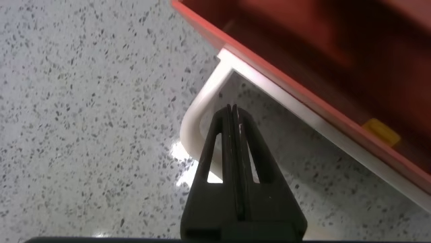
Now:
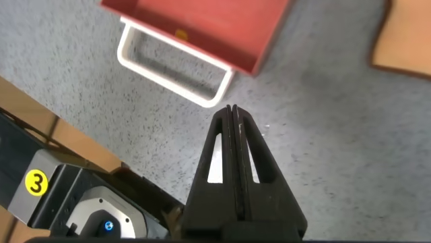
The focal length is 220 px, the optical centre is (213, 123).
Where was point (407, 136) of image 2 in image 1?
out of view
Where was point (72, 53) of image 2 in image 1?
[10, 190]
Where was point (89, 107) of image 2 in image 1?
out of view
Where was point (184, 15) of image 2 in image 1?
hidden
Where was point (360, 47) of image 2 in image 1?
out of view
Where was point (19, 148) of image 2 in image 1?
out of view
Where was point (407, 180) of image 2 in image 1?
out of view
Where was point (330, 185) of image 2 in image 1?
out of view
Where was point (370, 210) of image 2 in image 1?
out of view
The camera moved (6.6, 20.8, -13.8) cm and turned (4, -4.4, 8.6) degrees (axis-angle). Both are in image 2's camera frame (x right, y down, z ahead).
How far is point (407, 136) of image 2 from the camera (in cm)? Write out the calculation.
Same point in image 1: out of view, so can't triangulate
Depth by eye ≈ 24.4 cm
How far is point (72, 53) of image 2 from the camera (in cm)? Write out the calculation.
Same point in image 1: (10, 190)
Lens distortion: small
Without the rotation = (10, 190) rotated by (-4, 4.4, -8.6) degrees = (47, 230)
Parallax in y = 230 - 53 = 177 px
Pixels from centre = 230 - 123 = 107 px
Depth = (focal length × move down - pixels from centre × move ahead) / parallax = (220 × 20.8 - 107 × (-13.8)) / 177 = (4576 - (-1476.6)) / 177 = 6052.6 / 177 = 34.2 cm
